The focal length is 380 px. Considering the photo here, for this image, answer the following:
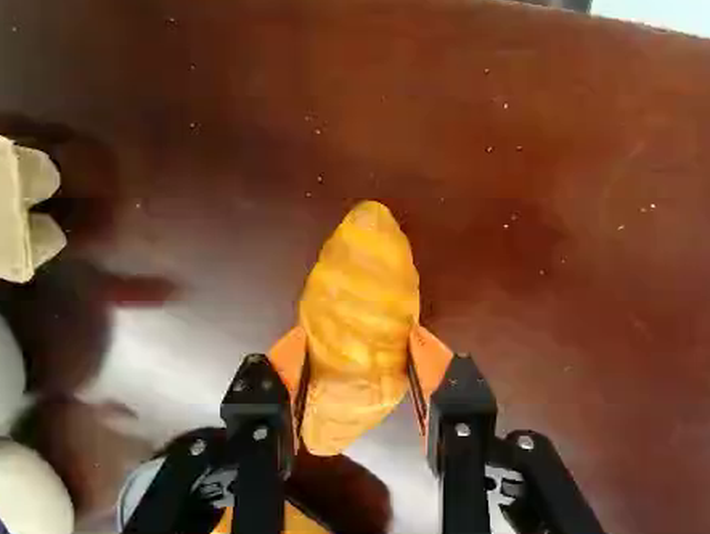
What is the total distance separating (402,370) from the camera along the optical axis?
171 millimetres

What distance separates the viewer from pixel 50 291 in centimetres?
31.3

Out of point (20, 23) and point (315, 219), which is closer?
point (315, 219)

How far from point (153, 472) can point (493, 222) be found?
0.32 m

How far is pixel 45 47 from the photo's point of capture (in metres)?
0.24

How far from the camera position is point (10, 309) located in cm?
34.1

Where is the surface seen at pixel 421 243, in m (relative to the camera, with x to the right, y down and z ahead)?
(0.034, -0.012, 0.196)

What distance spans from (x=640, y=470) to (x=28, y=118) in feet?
1.42

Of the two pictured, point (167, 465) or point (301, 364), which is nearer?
point (167, 465)

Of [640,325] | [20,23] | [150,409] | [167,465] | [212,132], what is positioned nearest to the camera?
[167,465]

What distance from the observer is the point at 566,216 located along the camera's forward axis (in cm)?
17.0

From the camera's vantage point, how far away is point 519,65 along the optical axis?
0.525 ft

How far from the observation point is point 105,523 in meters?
0.39

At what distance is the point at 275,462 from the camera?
11.7 centimetres

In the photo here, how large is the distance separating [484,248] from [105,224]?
253 millimetres

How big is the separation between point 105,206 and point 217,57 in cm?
13.5

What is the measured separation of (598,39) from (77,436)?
48.5 cm

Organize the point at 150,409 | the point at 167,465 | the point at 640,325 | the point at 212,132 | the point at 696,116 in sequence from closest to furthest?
the point at 167,465
the point at 696,116
the point at 640,325
the point at 212,132
the point at 150,409

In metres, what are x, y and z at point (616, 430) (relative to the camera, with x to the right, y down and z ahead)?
(0.130, 0.081, 0.190)

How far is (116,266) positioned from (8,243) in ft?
0.20

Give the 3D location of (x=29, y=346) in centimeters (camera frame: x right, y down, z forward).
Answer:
(-29.4, 7.2, 34.7)

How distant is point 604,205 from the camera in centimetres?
16.4

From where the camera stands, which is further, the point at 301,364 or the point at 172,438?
the point at 172,438
